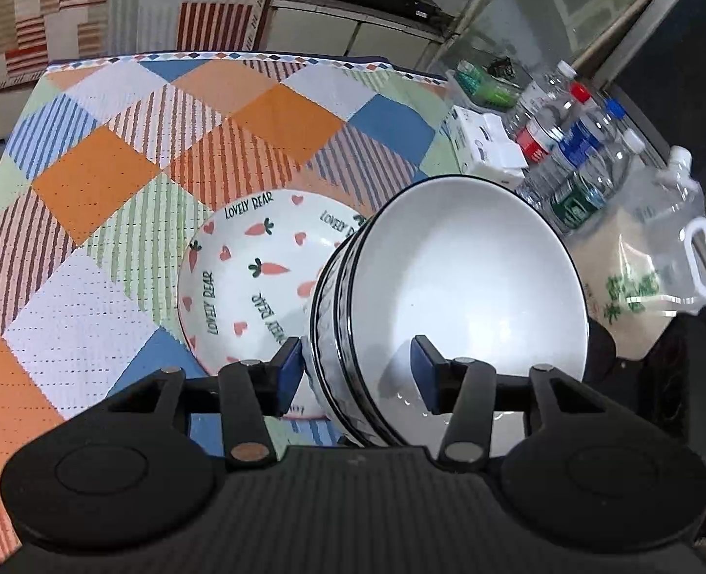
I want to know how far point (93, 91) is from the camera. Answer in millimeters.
352 mm.
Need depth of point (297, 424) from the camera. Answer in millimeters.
That's 286 mm.
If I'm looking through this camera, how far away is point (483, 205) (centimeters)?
About 15.5 cm from the camera.
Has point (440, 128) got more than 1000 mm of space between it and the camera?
Nope
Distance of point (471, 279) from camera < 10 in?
Yep
